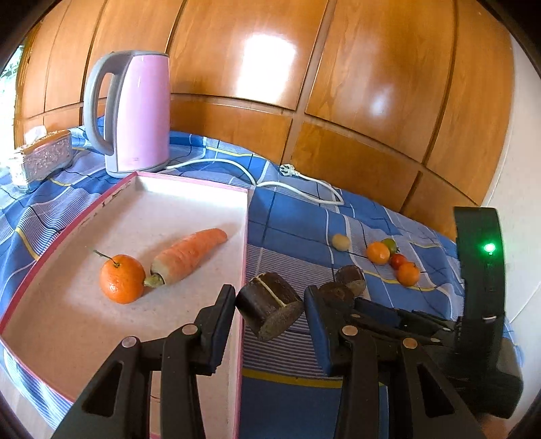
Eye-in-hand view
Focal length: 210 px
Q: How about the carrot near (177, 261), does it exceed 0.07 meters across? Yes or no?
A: no
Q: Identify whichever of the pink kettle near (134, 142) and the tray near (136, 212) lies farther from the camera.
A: That would be the pink kettle.
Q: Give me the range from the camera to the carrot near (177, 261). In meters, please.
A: Roughly 0.158 meters.
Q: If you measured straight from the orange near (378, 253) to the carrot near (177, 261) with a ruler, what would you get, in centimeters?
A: About 27.0 centimeters.
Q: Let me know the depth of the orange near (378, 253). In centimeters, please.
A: It's roughly 28.2 centimeters from the lens.
